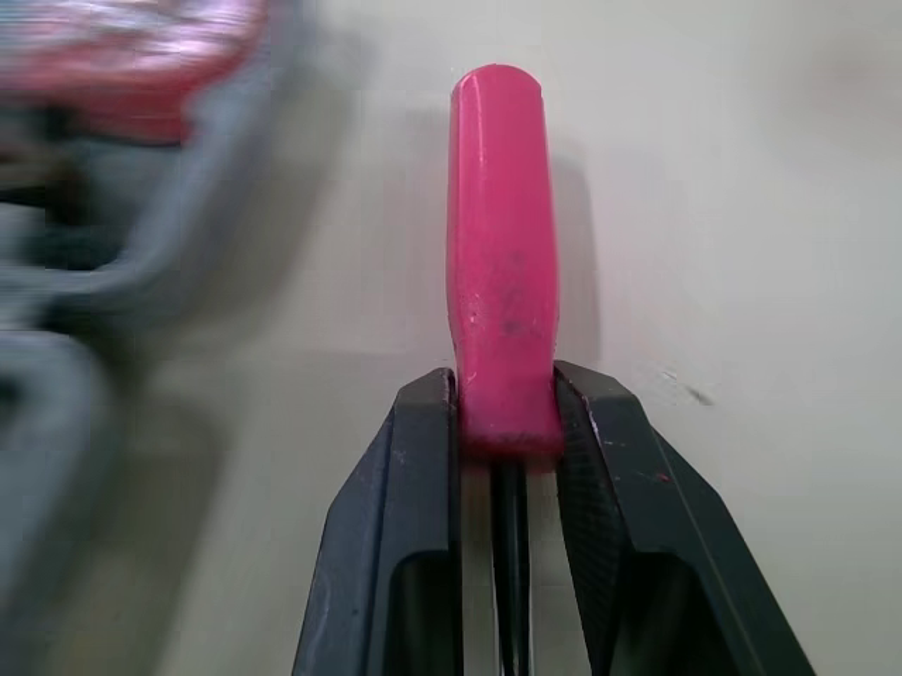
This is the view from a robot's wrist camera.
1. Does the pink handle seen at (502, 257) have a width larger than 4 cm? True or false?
false
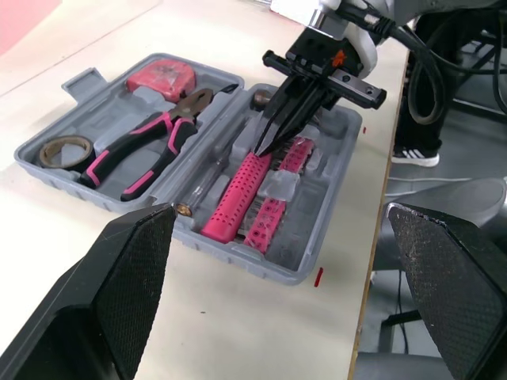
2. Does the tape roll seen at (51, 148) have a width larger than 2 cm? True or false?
true
